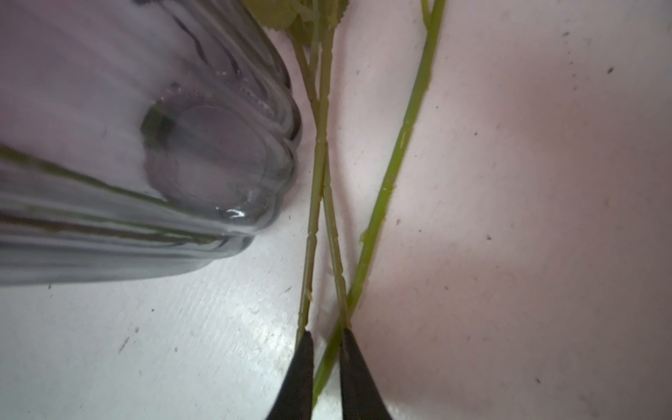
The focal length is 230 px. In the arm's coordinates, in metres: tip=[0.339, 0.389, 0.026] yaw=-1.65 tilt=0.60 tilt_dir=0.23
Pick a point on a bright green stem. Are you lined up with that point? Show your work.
Bright green stem: at (423, 76)
Where the gripper would land if lowered straight down: (325, 331)
Error right in the picture ~ 0.046 m
Error up in the picture ~ 0.106 m
Picture right, in the arm's axes = (cos(yaw), sin(yaw)) = (cos(-1.65), sin(-1.65)) = (-0.079, -0.997)
Picture up, in the arm's axes = (-sin(yaw), cos(yaw)) = (0.997, -0.079)
Move = error right * picture right + error up * picture up = 0.046 * (-0.079, -0.997) + 0.106 * (0.997, -0.079) = (0.102, -0.054) m
Goal = tip + move = (0.339, 0.389) + (0.102, -0.054) = (0.441, 0.335) m
Distance to move = sqrt(0.102**2 + (-0.054)**2) = 0.115 m
Lined up (within 0.02 m)? 0.115 >= 0.02, so no
